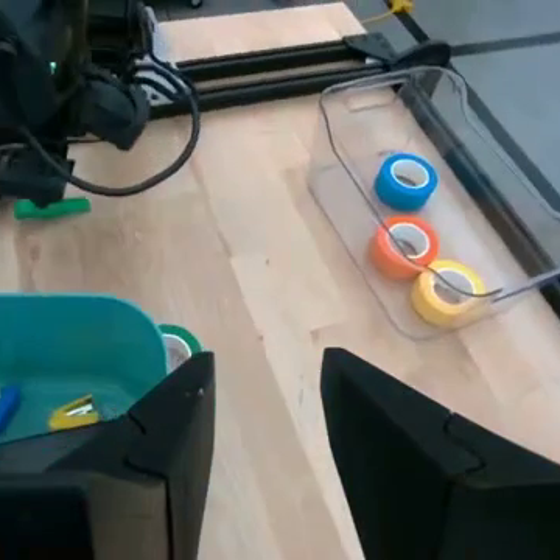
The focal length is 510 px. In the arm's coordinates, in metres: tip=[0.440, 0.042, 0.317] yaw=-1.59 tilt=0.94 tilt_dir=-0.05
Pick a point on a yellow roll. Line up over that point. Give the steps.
Yellow roll: pixel (442, 305)
Going straight down, the gripper lands at: (214, 539)
Offset right in the image ≈ 0.209 m
Offset up in the image ≈ 0.194 m
Image right, in the arm's axes = (cos(yaw), sin(yaw)) = (cos(-1.59), sin(-1.59)) = (-0.019, -1.000)
Image up, in the arm's axes = (-sin(yaw), cos(yaw)) = (1.000, -0.019)
Move = offset right × image right + offset up × image up = 0.209 × (-0.019, -1.000) + 0.194 × (1.000, -0.019) = (0.190, -0.213) m
Target = tip + move = (0.440, 0.042) + (0.190, -0.213) = (0.630, -0.171) m
Length of the move = √(0.190² + (-0.213)²) = 0.285 m
Lined up before moving (within 0.02 m)? 0.285 ≥ 0.02, so no
